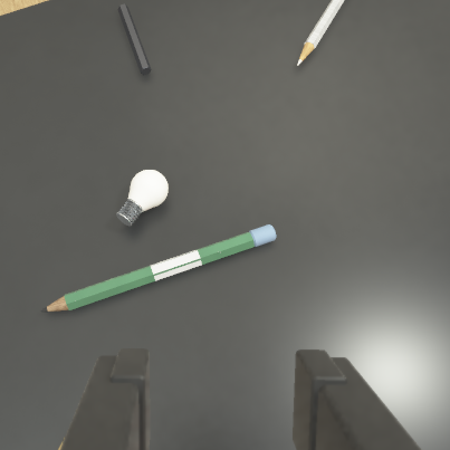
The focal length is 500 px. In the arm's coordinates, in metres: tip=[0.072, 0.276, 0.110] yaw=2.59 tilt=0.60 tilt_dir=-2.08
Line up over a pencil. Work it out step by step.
Pencil: pixel (163, 269)
Going straight down, the gripper lands at: (207, 436)
Gap right in the picture: about -0.024 m
Gap up in the picture: about 0.089 m
Picture right, in the arm's axes = (cos(yaw), sin(yaw)) = (cos(2.59), sin(2.59)) = (-0.852, 0.524)
Picture up, in the arm's axes = (-sin(yaw), cos(yaw)) = (-0.524, -0.852)
Move = gap right * picture right + gap up * picture up = -0.024 * (-0.852, 0.524) + 0.089 * (-0.524, -0.852) = (-0.026, -0.088) m
Target = tip + move = (0.072, 0.276) + (-0.026, -0.088) = (0.046, 0.188) m
Length of the move = sqrt((-0.026)^2 + (-0.088)^2) = 0.092 m
Lined up before moving (within 0.02 m)? 0.092 >= 0.02, so no
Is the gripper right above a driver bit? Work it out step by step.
Driver bit: pixel (134, 39)
Going straight down, the gripper lands at: (207, 436)
Gap right in the picture: about -0.049 m
Gap up in the picture: about 0.272 m
Picture right, in the arm's axes = (cos(yaw), sin(yaw)) = (cos(2.59), sin(2.59)) = (-0.852, 0.524)
Picture up, in the arm's axes = (-sin(yaw), cos(yaw)) = (-0.524, -0.852)
Move = gap right * picture right + gap up * picture up = -0.049 * (-0.852, 0.524) + 0.272 * (-0.524, -0.852) = (-0.101, -0.257) m
Target = tip + move = (0.072, 0.276) + (-0.101, -0.257) = (-0.029, 0.019) m
Length of the move = sqrt((-0.101)^2 + (-0.257)^2) = 0.276 m
Lined up (within 0.02 m)? 0.276 >= 0.02, so no
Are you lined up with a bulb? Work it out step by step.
Bulb: pixel (143, 195)
Going straight down, the gripper lands at: (207, 436)
Gap right in the picture: about -0.036 m
Gap up in the picture: about 0.131 m
Picture right, in the arm's axes = (cos(yaw), sin(yaw)) = (cos(2.59), sin(2.59)) = (-0.852, 0.524)
Picture up, in the arm's axes = (-sin(yaw), cos(yaw)) = (-0.524, -0.852)
Move = gap right * picture right + gap up * picture up = -0.036 * (-0.852, 0.524) + 0.131 * (-0.524, -0.852) = (-0.038, -0.130) m
Target = tip + move = (0.072, 0.276) + (-0.038, -0.130) = (0.034, 0.146) m
Length of the move = sqrt((-0.038)^2 + (-0.130)^2) = 0.135 m
Lined up (within 0.02 m)? 0.135 >= 0.02, so no
